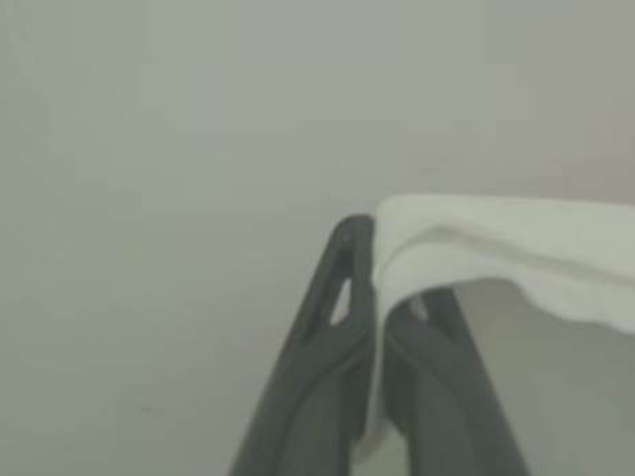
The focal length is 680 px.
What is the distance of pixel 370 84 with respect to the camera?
26.4 centimetres

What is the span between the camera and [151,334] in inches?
12.29

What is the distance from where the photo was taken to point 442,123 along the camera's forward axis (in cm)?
26.7

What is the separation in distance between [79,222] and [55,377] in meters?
0.077

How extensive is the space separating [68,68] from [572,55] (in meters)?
0.200

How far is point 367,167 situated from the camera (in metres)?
0.276

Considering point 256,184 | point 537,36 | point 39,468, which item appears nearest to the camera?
point 537,36

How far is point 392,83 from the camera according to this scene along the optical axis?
26.3 centimetres

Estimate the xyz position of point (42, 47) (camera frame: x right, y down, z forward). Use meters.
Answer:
(-0.107, -0.075, 0.273)

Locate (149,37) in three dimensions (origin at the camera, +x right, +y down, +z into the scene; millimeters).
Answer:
(-65, -79, 267)

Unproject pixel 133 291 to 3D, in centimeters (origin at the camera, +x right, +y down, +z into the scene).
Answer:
(-7.9, 2.2, 30.6)

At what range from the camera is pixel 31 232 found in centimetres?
30.0

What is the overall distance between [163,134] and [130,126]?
1.3cm

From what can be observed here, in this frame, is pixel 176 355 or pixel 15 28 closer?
pixel 15 28

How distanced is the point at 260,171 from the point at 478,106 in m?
0.093

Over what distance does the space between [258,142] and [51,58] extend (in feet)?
0.284

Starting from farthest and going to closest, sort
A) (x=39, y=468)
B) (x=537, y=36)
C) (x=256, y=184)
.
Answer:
(x=39, y=468)
(x=256, y=184)
(x=537, y=36)

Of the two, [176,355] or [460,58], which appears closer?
[460,58]

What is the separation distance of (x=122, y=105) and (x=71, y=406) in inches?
5.67

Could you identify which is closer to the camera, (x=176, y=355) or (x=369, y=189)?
(x=369, y=189)

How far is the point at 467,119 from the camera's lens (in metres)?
0.265

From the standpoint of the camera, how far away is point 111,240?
298 mm

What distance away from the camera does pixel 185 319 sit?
30.8 centimetres
